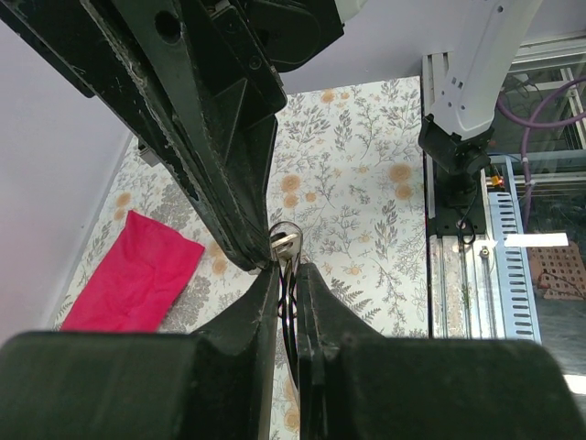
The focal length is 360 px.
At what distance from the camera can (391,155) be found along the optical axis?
0.647m

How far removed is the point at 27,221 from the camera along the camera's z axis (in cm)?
69.2

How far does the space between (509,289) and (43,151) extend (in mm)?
881

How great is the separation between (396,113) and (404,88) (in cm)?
6.7

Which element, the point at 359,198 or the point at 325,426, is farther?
the point at 359,198

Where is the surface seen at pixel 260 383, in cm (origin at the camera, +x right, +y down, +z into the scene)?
(-0.5, 2.2, 4.9)

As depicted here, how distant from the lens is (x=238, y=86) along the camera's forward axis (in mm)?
148

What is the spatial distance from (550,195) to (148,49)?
59.8 cm

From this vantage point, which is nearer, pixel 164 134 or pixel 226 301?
pixel 164 134

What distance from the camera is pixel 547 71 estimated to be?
0.647 m

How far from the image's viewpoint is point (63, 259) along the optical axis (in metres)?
0.761

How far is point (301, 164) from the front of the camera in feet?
2.294

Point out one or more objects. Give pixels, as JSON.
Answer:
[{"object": "thin silver keyring", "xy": [285, 228]}]

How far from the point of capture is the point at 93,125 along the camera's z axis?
841 millimetres

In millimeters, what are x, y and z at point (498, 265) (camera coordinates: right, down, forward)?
(290, 57, 504)

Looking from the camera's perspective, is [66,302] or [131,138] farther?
[131,138]

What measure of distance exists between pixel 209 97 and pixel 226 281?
0.519m

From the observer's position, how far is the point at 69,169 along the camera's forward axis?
777 millimetres
